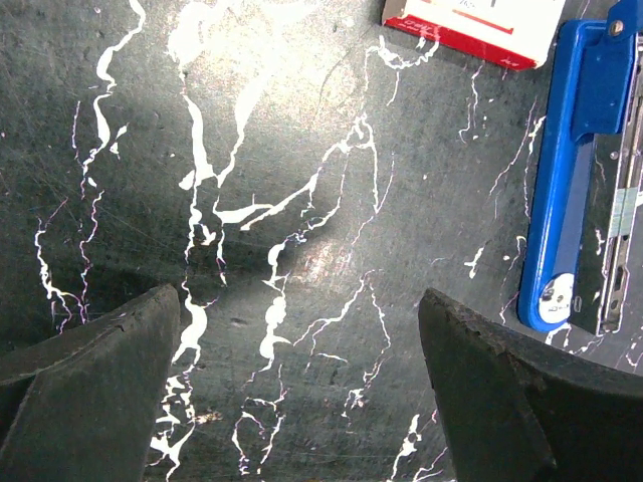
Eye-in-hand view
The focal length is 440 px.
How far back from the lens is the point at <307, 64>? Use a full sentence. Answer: In camera coordinates, the point at <307, 64> has a depth of 6.3 inches.
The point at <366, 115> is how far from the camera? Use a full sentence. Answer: Judging by eye, the point at <366, 115> is 6.8 inches from the camera.
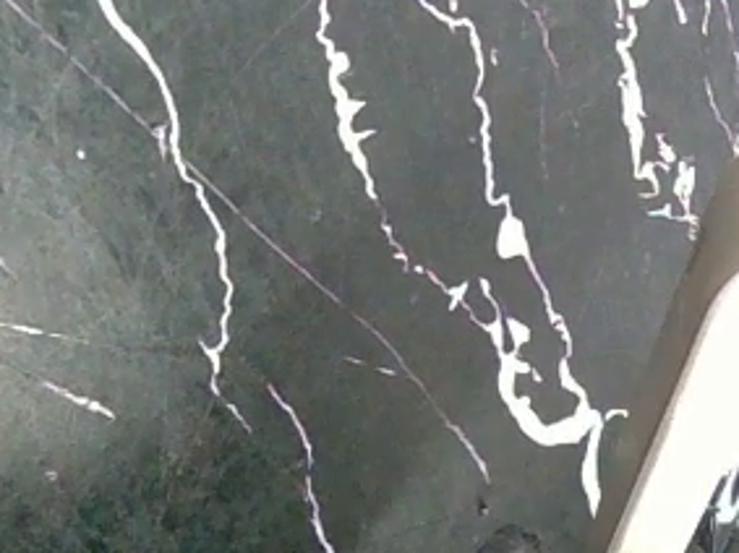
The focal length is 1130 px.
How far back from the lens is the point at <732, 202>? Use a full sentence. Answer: In camera coordinates, the point at <732, 202> has a depth of 4.4 inches.
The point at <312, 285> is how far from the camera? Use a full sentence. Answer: Judging by eye, the point at <312, 285> is 6.1 inches from the camera.
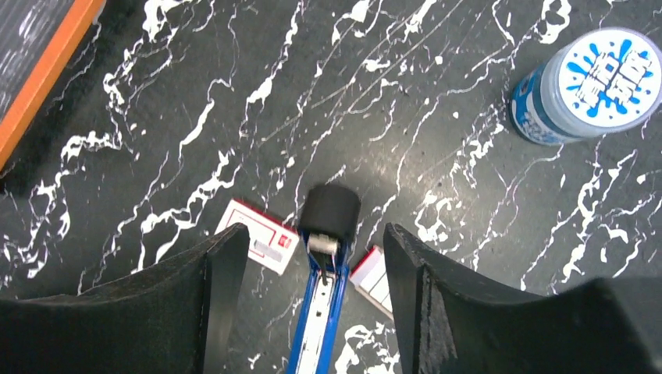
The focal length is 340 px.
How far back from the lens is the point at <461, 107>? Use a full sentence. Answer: In camera coordinates, the point at <461, 107> has a depth of 11.1 inches.
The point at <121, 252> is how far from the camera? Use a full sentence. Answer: Judging by eye, the point at <121, 252> is 12.6 inches from the camera.
